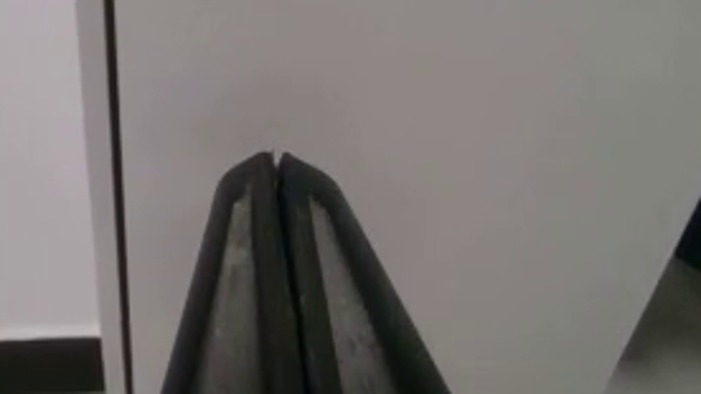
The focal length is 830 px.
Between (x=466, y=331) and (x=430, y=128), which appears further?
(x=466, y=331)

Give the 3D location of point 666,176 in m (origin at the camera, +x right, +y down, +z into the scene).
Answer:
(0.112, -0.007, 0.328)

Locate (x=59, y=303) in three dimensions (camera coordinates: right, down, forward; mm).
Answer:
(-235, 86, 648)

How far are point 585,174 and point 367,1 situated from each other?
0.112 metres

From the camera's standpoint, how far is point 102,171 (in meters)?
0.266

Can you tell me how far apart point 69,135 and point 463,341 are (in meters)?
0.325

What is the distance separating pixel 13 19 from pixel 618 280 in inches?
14.79

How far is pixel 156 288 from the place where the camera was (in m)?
0.303

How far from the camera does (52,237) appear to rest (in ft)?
1.996

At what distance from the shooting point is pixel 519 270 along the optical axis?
1.126ft

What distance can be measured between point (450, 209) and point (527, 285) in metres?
0.057

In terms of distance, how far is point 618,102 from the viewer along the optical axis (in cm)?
30.2

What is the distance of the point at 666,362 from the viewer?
654 millimetres

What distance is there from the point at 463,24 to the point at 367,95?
3.6 centimetres

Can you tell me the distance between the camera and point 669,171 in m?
0.327

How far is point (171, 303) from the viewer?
30.8 centimetres

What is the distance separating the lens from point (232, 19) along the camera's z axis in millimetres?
248

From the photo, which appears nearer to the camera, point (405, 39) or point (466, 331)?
point (405, 39)

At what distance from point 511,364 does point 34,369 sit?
0.448 m

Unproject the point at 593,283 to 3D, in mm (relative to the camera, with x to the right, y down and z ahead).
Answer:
(95, 35, 356)
